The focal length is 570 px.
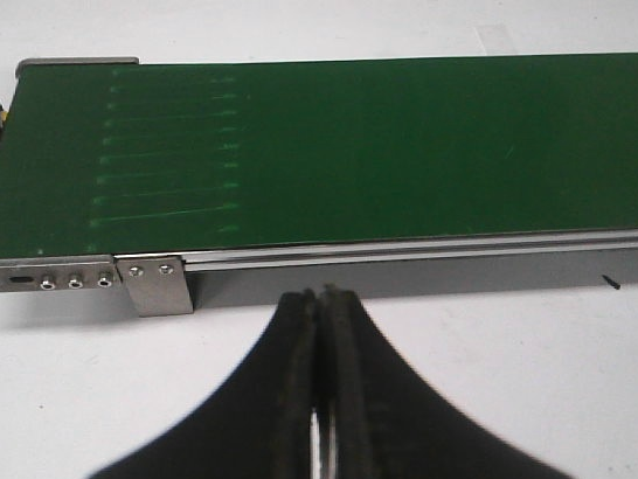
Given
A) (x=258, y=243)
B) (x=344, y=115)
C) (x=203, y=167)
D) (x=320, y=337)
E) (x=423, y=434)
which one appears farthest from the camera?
(x=344, y=115)

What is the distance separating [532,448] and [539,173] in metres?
0.160

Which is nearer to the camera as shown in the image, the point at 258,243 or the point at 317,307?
the point at 317,307

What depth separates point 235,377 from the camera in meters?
0.086

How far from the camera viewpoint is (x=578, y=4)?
1.844 ft

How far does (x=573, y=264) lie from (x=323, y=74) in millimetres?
218

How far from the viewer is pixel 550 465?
31.2 cm

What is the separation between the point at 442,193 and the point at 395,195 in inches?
1.11

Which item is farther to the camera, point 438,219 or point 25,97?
point 25,97

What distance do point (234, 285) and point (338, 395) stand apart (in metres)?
0.299

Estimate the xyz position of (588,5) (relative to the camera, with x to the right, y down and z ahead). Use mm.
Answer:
(269, -234, 562)

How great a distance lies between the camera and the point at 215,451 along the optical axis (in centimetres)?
6.7

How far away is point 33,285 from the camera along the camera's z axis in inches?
12.15

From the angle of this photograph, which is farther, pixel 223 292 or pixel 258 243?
pixel 223 292

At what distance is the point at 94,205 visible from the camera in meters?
0.322

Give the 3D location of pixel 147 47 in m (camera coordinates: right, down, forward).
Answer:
(-0.149, -0.167, 0.491)

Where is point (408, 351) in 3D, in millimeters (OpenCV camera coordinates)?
(56, 69, 363)

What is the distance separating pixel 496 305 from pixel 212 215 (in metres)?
0.195

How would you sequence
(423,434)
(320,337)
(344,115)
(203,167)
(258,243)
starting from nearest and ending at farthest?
(423,434)
(320,337)
(258,243)
(203,167)
(344,115)

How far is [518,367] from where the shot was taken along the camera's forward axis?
0.361 m

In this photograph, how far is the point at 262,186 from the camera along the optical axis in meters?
0.336

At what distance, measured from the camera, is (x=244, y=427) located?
0.073m

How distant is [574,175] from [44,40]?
0.436 metres
